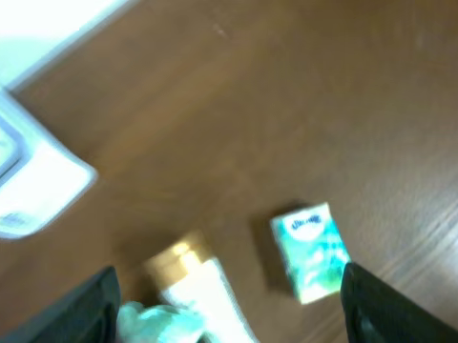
L/R of the green packet at 306,234 w.r.t. gripper: right
camera range to the green packet at 306,234 (centimetres): 26.8
